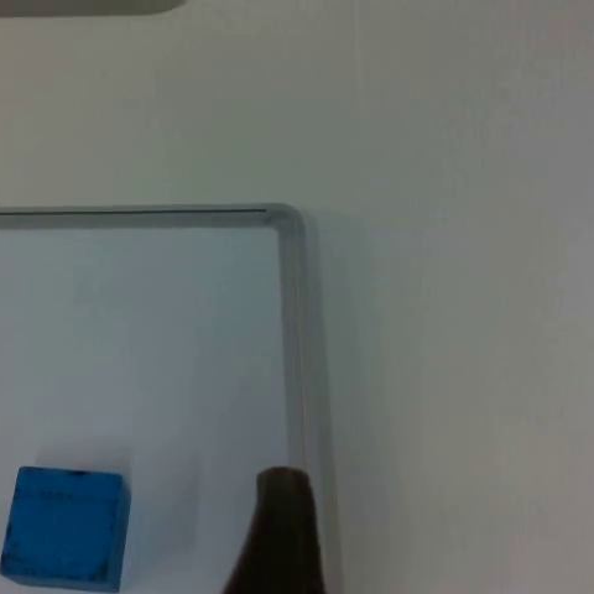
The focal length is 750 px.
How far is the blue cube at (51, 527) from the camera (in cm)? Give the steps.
Real size ≈ 6.0 cm
Edge pixels: (7, 523), (127, 534)
Size in pixels = √((127 − 7)² + (534 − 523)²) = 121 px
Distance from the camera = focal length × real size ÷ size in pixels = 750 × 6.0 ÷ 121 = 37.2 cm
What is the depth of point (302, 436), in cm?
42.2
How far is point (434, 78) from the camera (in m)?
0.545
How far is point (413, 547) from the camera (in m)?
0.395
